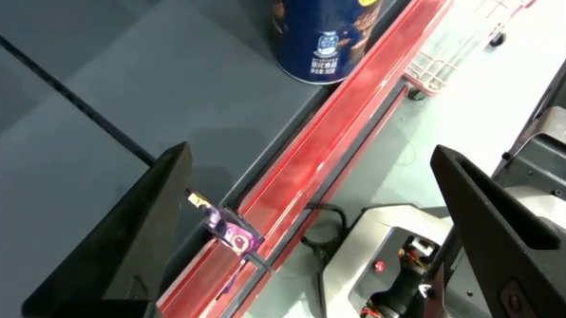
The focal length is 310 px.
Seen from the camera, of the spot at column 198, row 14 and the spot at column 446, row 87 the further one is the spot at column 446, row 87.
From the lens, the spot at column 409, row 124 is about 125 cm away.
The distance from the spot at column 493, row 12 to the spot at column 198, row 14 is 152 cm.
From the viewpoint of this photo, the spot at column 493, row 12 is 131 cm away.
The estimated depth of the spot at column 112, row 88 from the camera is 21 cm.
The spot at column 512, row 85 appears at a camera distance of 135 cm.
From where the picture was taken, the spot at column 211, row 174 is about 19 cm away.
